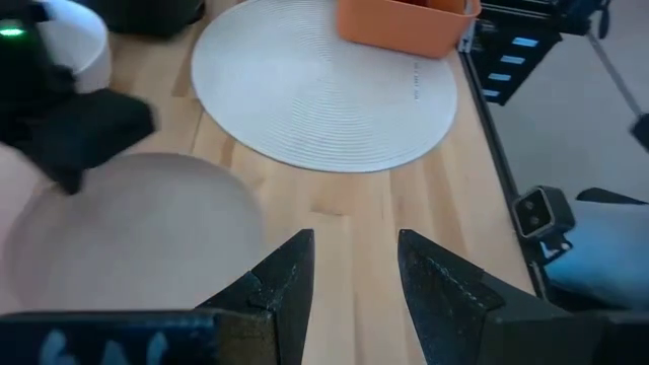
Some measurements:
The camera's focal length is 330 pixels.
Q1. From the camera's point of view, is the spot at pixel (302,307) more than 20 centimetres away?
A1. no

Q2. Which has the larger depth value, the spot at pixel (178,314) or the spot at pixel (514,225)?
A2. the spot at pixel (514,225)

Q3. What is the direct line distance between the spot at pixel (60,251) and the spot at pixel (302,307)? I need it in cm. Write numbers in words.
A3. thirty-one centimetres

Q4. Of the spot at pixel (60,251) and the spot at pixel (502,42), which is a longer way from the camera?
A4. the spot at pixel (502,42)

Q5. What's the camera depth reading for the spot at pixel (299,179)? I need it in cm. Write numbers in words.
A5. thirty-six centimetres

Q6. How much distance separates the camera from the spot at pixel (242,194)? I need it in cm. Write numbers in words.
A6. thirty-four centimetres

Q7. I'm wondering how far the spot at pixel (299,179) is from the spot at pixel (514,225). I need it in cm. Write numbers in words.
A7. twenty-five centimetres

